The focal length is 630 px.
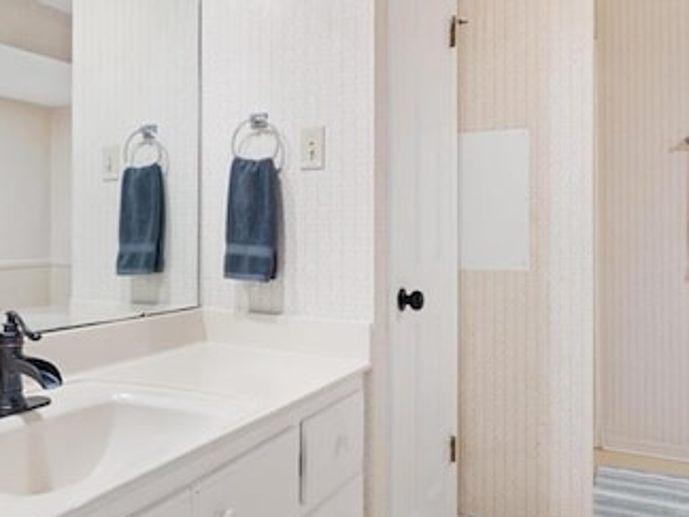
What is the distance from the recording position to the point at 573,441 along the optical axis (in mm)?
2369

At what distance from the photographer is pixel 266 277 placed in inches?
67.6

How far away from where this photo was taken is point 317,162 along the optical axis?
1.73 m

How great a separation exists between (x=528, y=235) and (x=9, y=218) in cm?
179

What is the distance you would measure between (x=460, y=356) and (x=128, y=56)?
161 centimetres

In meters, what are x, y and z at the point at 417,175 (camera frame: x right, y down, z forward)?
(0.22, -0.26, 2.03)

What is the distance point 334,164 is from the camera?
5.61ft

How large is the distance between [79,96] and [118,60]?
0.20 metres

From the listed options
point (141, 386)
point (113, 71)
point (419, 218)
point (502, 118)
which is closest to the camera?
point (141, 386)

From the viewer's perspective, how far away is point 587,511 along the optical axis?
2.36 meters

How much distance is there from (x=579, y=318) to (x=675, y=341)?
141cm

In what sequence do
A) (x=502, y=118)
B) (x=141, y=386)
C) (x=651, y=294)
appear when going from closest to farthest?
(x=141, y=386) → (x=502, y=118) → (x=651, y=294)

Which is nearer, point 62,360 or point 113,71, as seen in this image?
point 62,360

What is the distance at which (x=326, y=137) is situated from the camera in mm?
1717

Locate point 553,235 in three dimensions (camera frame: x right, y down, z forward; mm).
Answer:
(733, -86, 2406)

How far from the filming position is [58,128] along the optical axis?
4.86ft

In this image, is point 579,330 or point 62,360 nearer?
point 62,360

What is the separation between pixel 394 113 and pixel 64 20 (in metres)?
0.91

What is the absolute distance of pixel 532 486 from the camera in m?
2.43

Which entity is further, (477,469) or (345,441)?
(477,469)

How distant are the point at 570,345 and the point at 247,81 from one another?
1463 mm

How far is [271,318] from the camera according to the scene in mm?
1779

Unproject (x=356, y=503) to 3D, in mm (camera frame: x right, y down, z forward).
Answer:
(20, 612, 1613)
